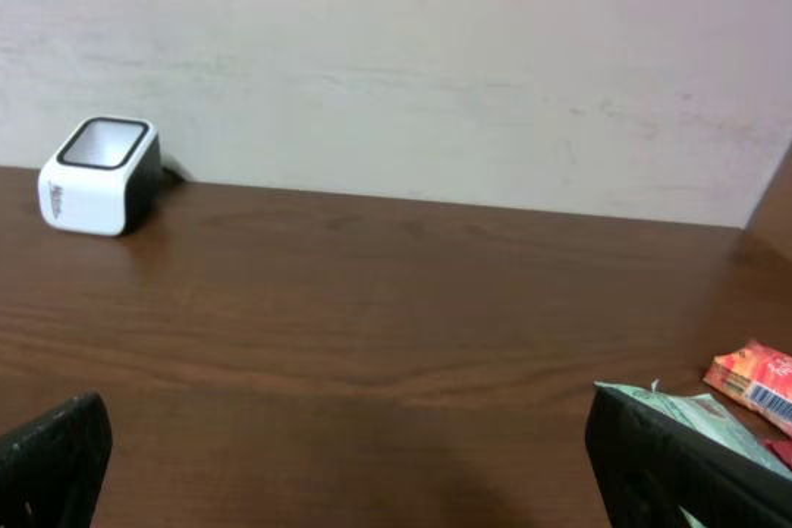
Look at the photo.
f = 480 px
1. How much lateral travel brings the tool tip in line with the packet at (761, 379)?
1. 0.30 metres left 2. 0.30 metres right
2
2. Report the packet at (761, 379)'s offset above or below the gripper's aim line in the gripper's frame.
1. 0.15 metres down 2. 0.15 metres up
1
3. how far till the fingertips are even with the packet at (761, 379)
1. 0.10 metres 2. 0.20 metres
2
